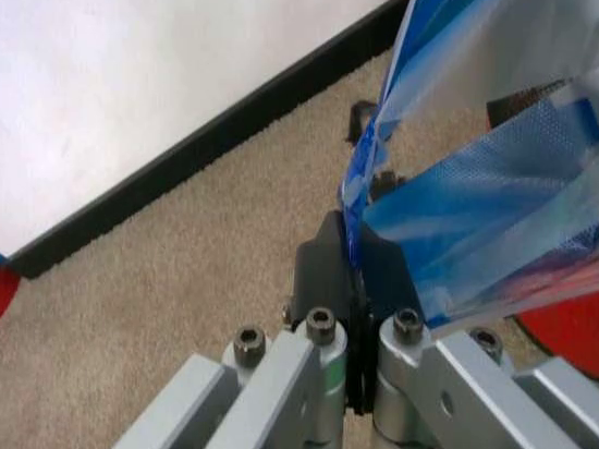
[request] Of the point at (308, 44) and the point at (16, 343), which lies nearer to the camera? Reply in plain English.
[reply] Of the point at (308, 44) and the point at (16, 343), the shallower in depth is the point at (308, 44).
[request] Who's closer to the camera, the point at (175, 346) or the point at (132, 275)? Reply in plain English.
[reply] Between the point at (175, 346) and the point at (132, 275), the lens is nearest to the point at (175, 346).
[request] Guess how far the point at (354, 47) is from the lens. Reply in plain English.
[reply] The point at (354, 47) appears at a camera distance of 0.481 m.
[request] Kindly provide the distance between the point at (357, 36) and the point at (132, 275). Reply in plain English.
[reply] As the crow flies, the point at (357, 36) to the point at (132, 275) is 0.406 m.
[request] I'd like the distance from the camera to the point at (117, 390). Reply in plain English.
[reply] The distance between the lens and the point at (117, 390) is 0.451 m.
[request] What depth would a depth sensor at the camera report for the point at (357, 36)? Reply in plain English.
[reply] The point at (357, 36) sits 0.473 m from the camera.
